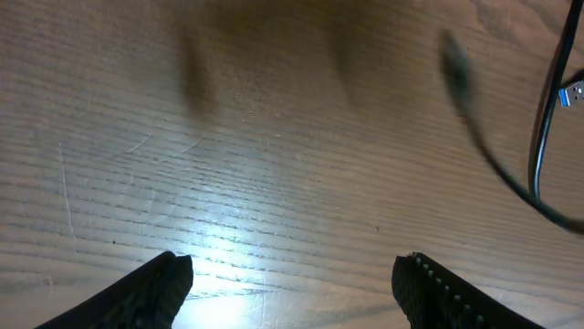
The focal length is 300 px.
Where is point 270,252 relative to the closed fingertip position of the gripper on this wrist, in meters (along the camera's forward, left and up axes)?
(0.085, 0.013, -0.019)

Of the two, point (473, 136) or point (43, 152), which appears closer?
point (43, 152)

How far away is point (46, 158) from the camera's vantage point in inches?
5.48

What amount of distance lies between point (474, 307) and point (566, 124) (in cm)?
21.1

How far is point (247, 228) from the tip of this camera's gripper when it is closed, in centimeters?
8.2

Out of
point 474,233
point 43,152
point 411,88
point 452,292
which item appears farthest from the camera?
point 474,233

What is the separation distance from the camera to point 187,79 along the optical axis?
0.468ft

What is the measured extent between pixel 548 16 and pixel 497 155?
3.38 inches

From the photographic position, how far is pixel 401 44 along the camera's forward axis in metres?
0.160

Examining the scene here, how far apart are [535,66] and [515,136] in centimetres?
4.4

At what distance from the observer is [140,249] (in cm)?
16.2

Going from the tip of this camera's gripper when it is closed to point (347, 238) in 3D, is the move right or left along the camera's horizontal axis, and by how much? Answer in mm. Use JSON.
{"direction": "right", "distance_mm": 35}

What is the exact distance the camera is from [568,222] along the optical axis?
22.9 centimetres

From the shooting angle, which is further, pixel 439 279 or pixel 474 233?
pixel 474 233

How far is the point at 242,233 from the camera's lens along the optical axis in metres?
0.172

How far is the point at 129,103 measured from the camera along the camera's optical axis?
0.460ft

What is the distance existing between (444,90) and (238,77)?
4.71 inches

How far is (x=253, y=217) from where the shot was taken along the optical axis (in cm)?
17.1

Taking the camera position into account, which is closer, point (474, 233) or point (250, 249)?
point (250, 249)

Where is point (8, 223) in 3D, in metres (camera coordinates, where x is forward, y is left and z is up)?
(0.144, 0.140, -0.028)

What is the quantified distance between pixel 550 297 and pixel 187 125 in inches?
12.61

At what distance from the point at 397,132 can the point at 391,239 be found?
7.3 centimetres

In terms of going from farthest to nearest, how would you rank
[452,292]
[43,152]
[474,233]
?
[474,233] → [43,152] → [452,292]

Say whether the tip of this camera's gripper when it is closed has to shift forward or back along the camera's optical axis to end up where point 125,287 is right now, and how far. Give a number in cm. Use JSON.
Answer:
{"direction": "back", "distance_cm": 2.7}

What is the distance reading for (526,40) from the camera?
0.577 ft

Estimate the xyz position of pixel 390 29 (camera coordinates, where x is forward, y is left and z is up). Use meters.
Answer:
(0.157, -0.051, 0.072)

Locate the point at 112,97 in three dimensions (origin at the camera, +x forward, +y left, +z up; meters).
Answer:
(0.138, 0.085, 0.032)
